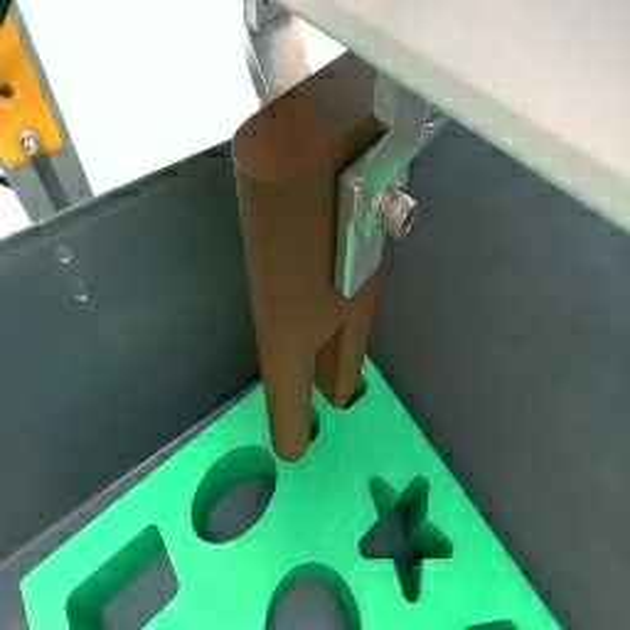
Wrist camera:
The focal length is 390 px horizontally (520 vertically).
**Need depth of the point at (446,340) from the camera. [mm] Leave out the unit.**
292

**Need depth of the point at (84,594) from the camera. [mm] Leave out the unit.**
215

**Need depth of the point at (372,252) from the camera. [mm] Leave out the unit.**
147

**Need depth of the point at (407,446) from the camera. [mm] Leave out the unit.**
253

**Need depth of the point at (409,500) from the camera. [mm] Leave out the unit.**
261

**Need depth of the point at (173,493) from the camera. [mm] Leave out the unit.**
231

